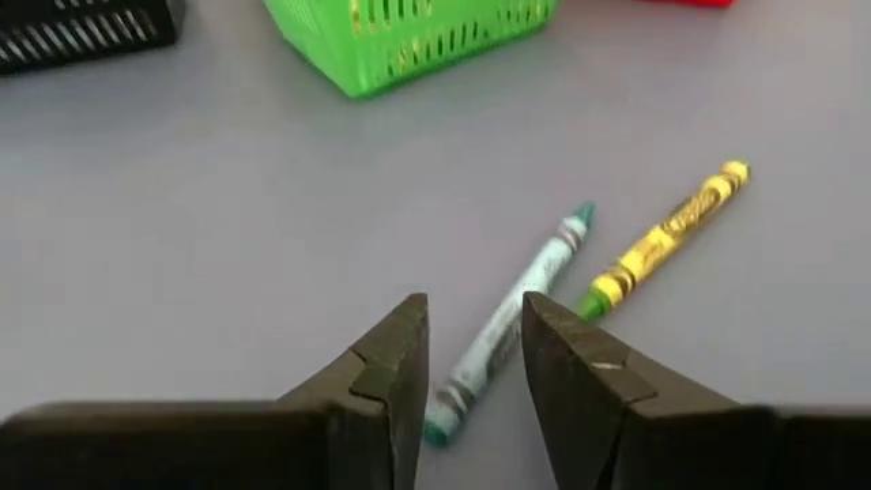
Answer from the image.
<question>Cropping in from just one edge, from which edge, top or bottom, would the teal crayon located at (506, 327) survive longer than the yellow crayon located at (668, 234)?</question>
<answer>top</answer>
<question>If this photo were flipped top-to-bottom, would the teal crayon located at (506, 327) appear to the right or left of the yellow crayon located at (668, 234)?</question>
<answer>left</answer>
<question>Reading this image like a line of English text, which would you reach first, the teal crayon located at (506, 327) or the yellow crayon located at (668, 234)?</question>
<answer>the teal crayon</answer>
